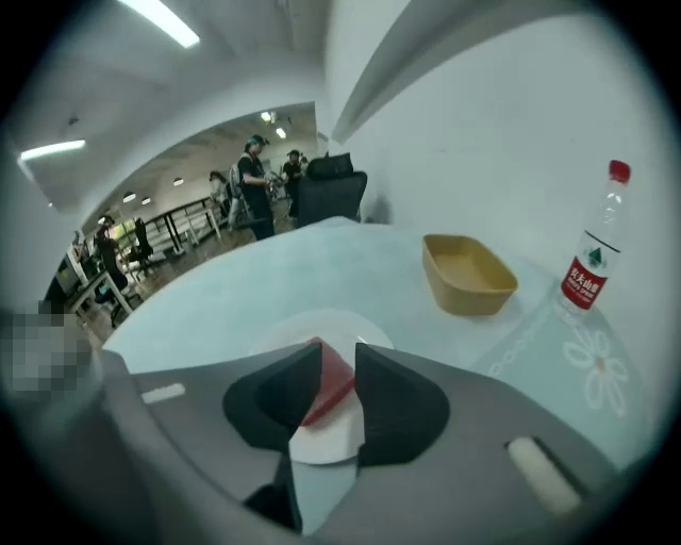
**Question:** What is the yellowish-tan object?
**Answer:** It is an open, empty container like a bowl or box.

**Question:** What's the distance from my viewpoint to the plate at x=296, y=328? A rough figure will do. Spell it out.
**Answer:** nineteen centimetres

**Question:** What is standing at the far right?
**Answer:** It is a clear plastic bottle with a red cap.

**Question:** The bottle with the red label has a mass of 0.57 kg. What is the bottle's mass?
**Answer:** 0.57 kg

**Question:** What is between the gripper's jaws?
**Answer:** A reddish object is between the jaws, over a white plate.

